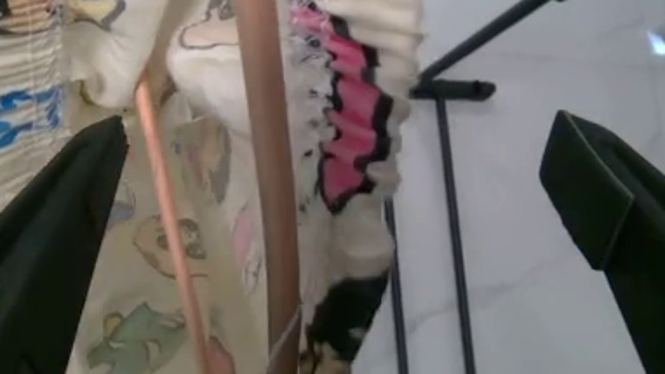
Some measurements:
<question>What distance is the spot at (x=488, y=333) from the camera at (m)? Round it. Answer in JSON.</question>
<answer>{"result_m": 1.2}</answer>
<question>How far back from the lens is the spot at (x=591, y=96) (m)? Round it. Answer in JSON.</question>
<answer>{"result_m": 1.3}</answer>
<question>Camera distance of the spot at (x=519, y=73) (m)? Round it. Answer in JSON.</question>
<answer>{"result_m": 1.3}</answer>
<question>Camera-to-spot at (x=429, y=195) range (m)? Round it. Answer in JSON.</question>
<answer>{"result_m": 1.2}</answer>
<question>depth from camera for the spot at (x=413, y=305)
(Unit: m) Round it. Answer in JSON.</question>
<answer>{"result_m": 1.1}</answer>
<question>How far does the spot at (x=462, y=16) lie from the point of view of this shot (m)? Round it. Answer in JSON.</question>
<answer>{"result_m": 1.2}</answer>
